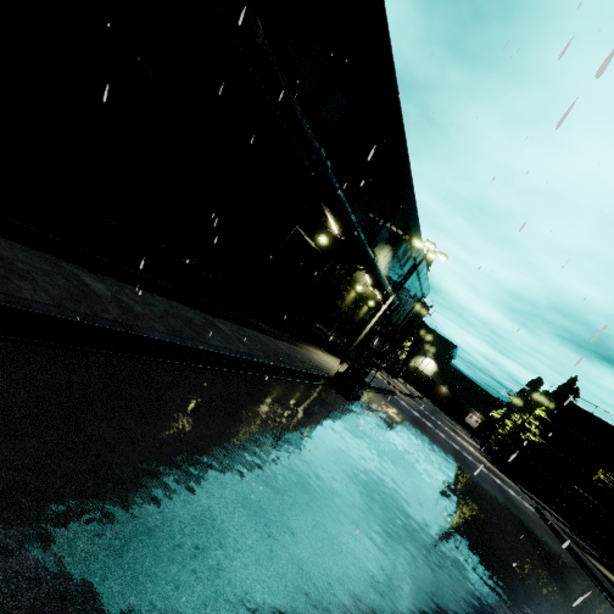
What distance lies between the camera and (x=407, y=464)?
1488 cm

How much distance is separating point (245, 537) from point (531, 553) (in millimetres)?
16970

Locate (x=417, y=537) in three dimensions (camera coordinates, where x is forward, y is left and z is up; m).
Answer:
(8.78, -2.38, -5.03)

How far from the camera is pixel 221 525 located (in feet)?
14.8

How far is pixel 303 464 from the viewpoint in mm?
7859

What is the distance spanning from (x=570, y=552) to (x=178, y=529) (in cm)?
3062

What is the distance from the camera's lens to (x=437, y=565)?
323 inches

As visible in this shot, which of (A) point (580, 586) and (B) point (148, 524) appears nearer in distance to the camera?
(B) point (148, 524)

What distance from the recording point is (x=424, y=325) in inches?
3068

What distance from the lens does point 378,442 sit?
1468 centimetres

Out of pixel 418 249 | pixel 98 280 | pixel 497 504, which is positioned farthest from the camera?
pixel 418 249

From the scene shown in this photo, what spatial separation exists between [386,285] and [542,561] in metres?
15.4

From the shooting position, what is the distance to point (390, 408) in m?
27.4

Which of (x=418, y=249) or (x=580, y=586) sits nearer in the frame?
(x=580, y=586)

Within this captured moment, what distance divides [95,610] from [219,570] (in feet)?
4.63

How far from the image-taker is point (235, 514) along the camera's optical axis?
489cm

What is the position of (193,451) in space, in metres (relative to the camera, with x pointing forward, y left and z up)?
(5.43, 1.61, -2.03)

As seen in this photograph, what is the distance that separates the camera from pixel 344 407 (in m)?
16.1

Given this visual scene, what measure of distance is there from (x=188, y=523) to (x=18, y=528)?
1725 millimetres

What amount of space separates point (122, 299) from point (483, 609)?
30.9 feet

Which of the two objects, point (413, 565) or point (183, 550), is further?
point (413, 565)

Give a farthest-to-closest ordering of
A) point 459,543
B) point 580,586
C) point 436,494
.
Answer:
point 580,586, point 436,494, point 459,543

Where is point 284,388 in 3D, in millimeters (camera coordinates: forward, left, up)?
(12105, 721, -2516)
